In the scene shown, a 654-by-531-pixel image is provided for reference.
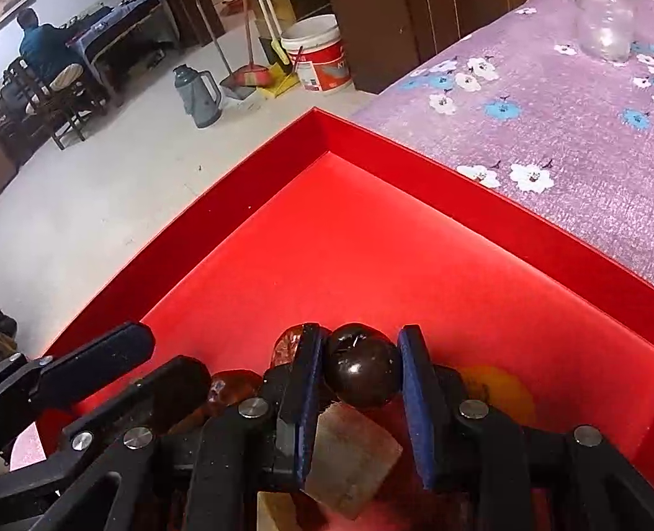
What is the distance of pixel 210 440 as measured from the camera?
0.07 meters

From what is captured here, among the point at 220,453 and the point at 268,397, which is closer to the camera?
the point at 220,453

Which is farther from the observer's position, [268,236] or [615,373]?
[268,236]

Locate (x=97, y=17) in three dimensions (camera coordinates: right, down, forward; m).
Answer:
(-2.493, -2.512, 2.820)

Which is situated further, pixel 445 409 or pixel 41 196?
pixel 41 196

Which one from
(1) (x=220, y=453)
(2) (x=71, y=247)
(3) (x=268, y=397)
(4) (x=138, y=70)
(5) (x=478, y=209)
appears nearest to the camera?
(1) (x=220, y=453)

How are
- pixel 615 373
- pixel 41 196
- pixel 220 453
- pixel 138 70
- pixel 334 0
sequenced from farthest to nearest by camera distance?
pixel 138 70 → pixel 41 196 → pixel 334 0 → pixel 615 373 → pixel 220 453

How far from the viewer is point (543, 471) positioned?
0.202 ft

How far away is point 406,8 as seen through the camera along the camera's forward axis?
1.11 m

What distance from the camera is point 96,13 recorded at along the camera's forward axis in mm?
2877

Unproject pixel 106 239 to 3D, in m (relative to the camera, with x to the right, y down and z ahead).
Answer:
(-1.088, -0.110, 1.650)

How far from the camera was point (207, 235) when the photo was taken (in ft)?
0.66

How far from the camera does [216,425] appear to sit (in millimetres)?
75

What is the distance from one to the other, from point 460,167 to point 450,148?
1.8cm

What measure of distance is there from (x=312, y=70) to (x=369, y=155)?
66.33 inches

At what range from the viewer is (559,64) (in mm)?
244

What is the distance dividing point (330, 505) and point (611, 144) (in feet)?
0.82

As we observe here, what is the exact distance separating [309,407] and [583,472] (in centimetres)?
6.2

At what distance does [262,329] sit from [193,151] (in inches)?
73.80

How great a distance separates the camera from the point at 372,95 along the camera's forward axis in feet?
5.30

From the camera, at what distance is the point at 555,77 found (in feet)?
0.77

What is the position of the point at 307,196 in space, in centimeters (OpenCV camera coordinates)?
(-1.1, -3.9, 21.3)

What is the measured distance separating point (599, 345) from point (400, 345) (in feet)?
0.30
